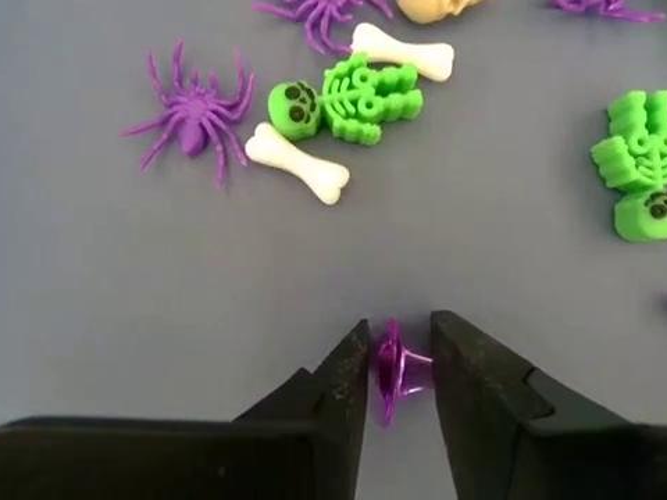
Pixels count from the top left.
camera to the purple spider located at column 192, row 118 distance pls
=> 10.6 centimeters from the camera.
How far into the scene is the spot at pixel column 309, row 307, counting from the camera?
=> 10.8 centimeters, roughly.
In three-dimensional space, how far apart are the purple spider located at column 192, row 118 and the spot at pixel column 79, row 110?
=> Estimated: 2.8 centimeters.
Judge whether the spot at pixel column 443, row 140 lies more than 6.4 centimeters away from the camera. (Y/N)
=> Y
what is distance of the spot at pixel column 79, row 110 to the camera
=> The camera is 10.9 centimeters from the spot at pixel column 79, row 110.
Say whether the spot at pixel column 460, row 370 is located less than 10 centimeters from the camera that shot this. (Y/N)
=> Y
